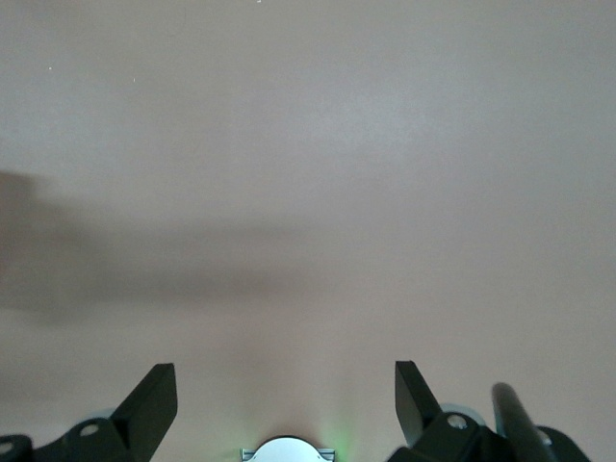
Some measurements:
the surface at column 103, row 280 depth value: 677 millimetres
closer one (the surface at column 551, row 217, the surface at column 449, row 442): the surface at column 449, row 442
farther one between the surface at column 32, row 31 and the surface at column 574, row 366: the surface at column 574, row 366
